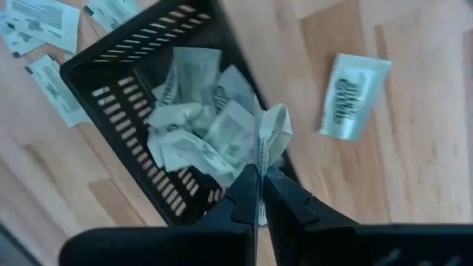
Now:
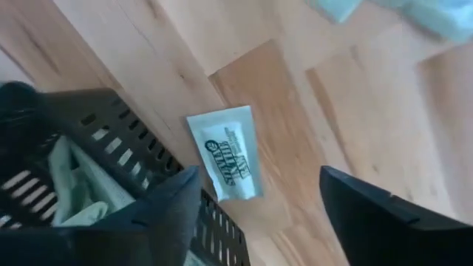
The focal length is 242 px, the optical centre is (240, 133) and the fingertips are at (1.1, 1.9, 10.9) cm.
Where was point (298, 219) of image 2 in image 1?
[336, 159]
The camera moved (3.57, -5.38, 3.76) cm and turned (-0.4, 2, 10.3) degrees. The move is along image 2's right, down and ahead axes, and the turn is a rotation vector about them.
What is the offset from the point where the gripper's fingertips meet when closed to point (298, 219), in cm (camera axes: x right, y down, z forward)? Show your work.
In image 1: (336, 159)
Lens distortion: small
Corrected for the turn = (336, 159) rotated by (0.4, -2, -10.3) degrees = (329, 140)
Shift in y = 140 - 219 = -79 px
Pixels from centre = 140 - 133 = 7 px
Depth = (focal length × move down - pixels from centre × move ahead) / shift = (242 × (-5.38) - 7 × 3.76) / (-79) = (-1301.96 - 26.32) / (-79) = -1328.28 / (-79) = 16.8 cm
Right of the camera = (x - centre x) × depth / focal length = (298 - 240) × 16.8 / 242 = 4.0 cm
Down from the camera = (y - centre y) × depth / focal length = (219 - 133) × 16.8 / 242 = 6.0 cm
Offset = (right, down, depth) - fingertips = (4.0, 6.0, 16.8) - (1.1, 1.9, 10.9) = (2.9, 4.1, 5.9) cm
Between the fingers? no
